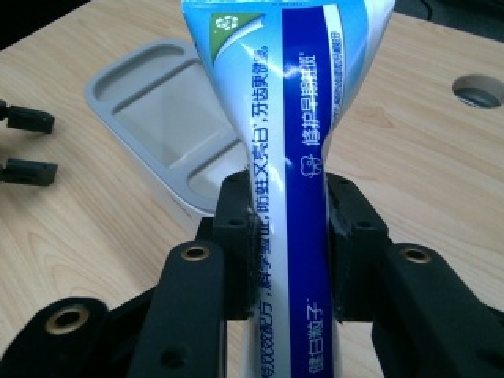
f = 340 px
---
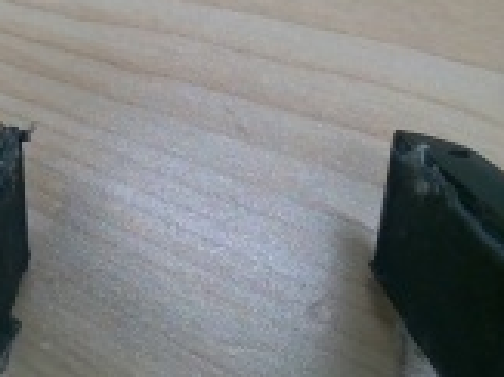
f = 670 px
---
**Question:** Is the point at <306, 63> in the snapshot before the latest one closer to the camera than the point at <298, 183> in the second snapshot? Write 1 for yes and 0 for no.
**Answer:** 1

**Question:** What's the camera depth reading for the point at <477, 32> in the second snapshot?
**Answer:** 13.9 cm.

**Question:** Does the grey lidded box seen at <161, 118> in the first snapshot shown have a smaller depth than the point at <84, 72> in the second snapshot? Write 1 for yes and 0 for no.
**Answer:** 0

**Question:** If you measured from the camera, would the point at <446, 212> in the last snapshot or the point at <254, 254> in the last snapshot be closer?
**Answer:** The point at <446, 212> in the last snapshot.

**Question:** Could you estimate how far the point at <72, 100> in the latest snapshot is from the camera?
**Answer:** 12.0 cm.

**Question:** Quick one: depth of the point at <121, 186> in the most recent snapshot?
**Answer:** 11.3 cm.

